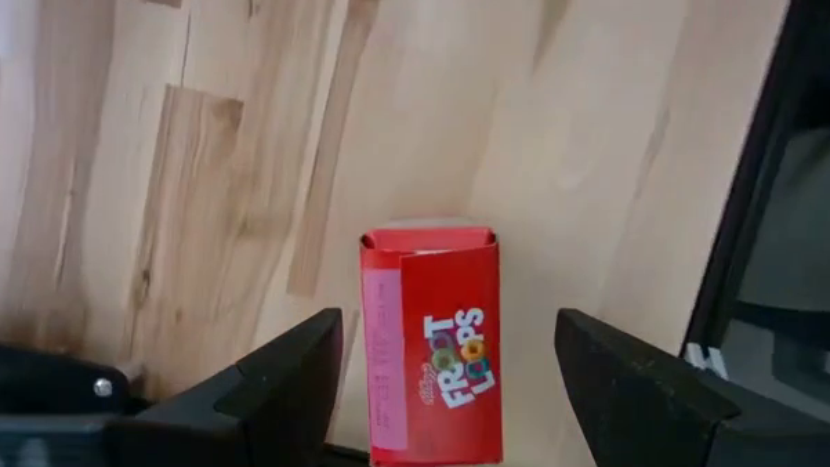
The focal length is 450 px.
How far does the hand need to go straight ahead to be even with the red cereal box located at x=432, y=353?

0.7 inches.

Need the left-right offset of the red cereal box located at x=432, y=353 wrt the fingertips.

Left: 0.2 inches.

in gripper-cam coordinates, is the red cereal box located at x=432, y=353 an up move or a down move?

Down.

